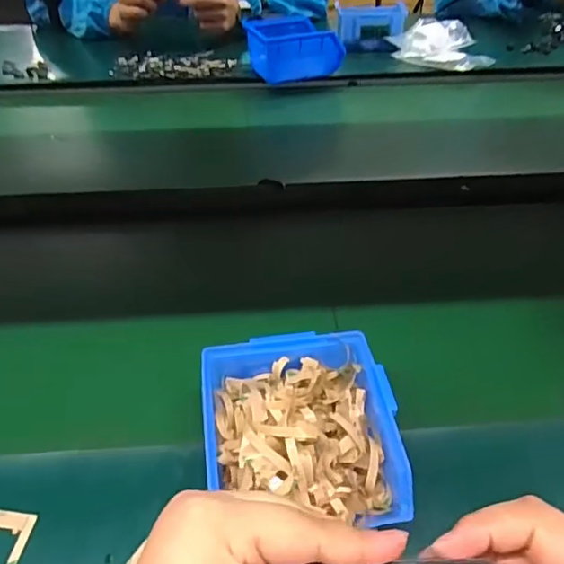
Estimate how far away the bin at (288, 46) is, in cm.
88.4
